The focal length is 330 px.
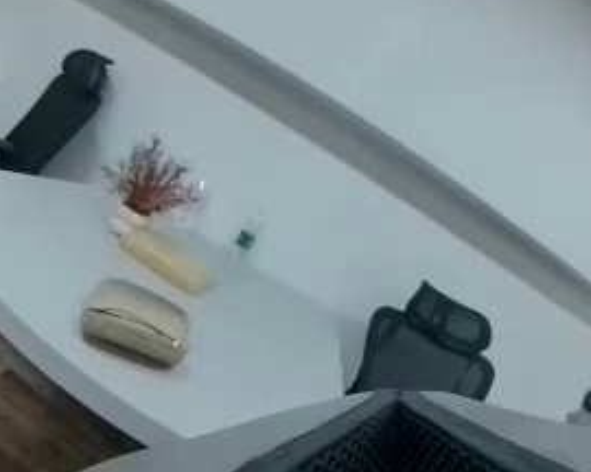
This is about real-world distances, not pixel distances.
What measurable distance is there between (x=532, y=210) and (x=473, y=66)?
65.8cm

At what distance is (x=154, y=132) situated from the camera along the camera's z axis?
1.385m

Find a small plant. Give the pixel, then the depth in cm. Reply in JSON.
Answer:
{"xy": [147, 178], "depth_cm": 83.7}

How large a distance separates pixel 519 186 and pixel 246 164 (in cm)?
112.4

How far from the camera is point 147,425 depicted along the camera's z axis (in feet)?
1.268

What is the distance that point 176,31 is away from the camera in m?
1.363

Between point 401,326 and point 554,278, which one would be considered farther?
point 554,278

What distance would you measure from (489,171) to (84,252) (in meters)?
1.313

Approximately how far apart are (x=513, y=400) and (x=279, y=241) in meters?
1.367

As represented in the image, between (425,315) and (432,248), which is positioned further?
(432,248)

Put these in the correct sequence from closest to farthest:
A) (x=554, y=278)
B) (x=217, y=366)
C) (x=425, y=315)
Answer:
(x=217, y=366) → (x=425, y=315) → (x=554, y=278)

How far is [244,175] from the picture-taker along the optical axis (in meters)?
1.362

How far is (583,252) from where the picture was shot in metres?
1.103

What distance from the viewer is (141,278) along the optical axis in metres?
0.745

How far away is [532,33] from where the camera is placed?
108.1 centimetres

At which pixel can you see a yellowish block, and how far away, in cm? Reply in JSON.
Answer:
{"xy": [167, 261], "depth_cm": 80.9}

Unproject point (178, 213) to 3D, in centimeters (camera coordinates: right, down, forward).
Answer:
(-47.6, -9.1, 137.2)

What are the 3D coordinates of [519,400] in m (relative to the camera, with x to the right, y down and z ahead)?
(1.065, 0.850, 1.291)

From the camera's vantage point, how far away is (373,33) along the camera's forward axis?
1.154m
